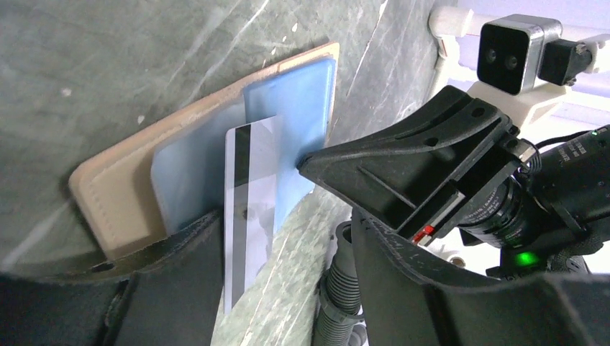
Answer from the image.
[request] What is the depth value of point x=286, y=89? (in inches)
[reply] It's roughly 6.2 in from the lens.
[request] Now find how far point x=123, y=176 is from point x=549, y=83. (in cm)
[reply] About 25.0 cm, straight-line.
